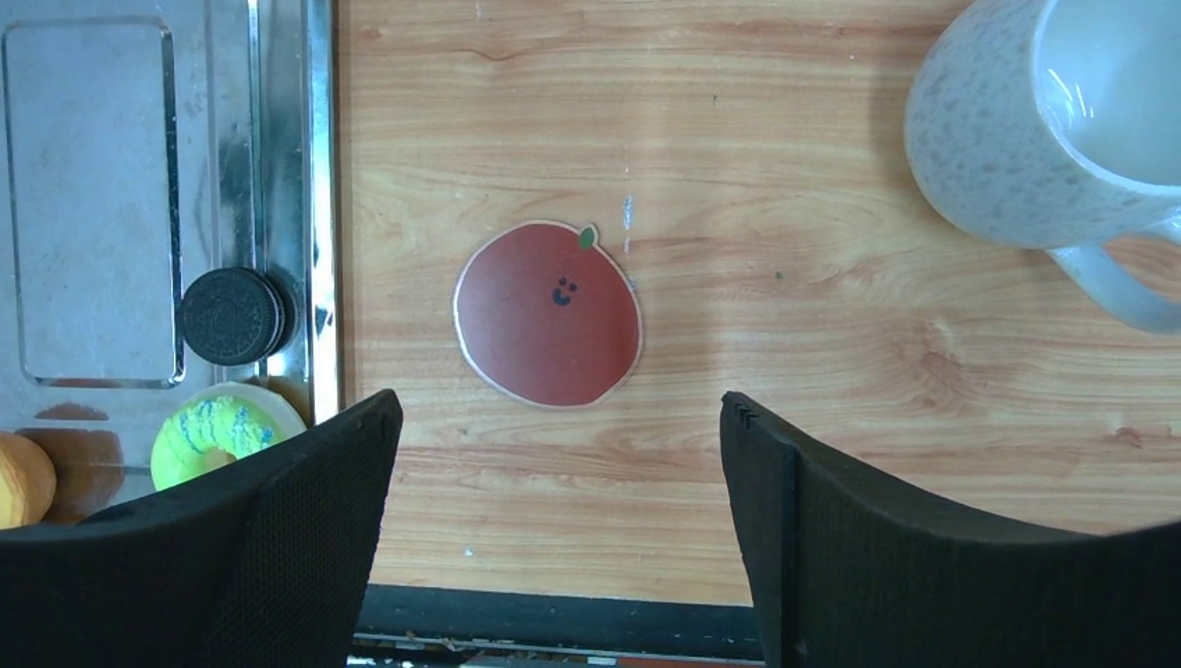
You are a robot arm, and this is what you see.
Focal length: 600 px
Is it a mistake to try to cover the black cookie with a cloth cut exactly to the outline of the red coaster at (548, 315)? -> No
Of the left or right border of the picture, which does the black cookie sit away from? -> Right
